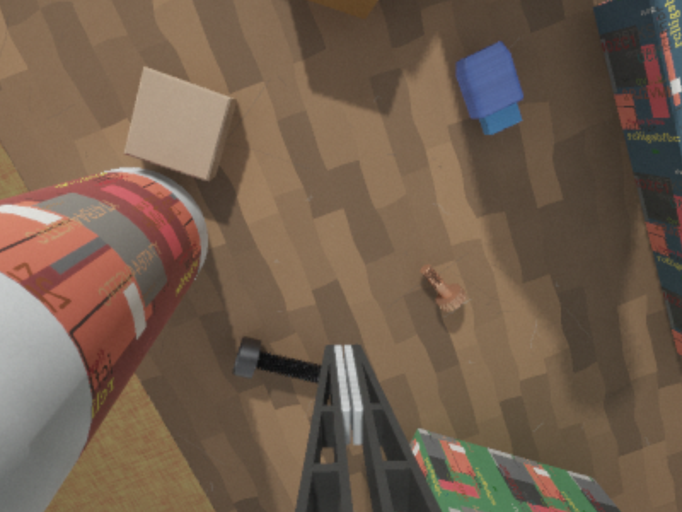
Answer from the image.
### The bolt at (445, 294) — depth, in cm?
Estimated at 20.3 cm.

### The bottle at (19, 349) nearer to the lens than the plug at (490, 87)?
Yes.

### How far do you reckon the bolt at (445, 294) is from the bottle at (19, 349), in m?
I get 0.171 m.

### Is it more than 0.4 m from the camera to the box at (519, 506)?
No.

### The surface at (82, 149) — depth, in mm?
The depth is 173 mm.

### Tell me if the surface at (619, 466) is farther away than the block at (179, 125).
Yes.

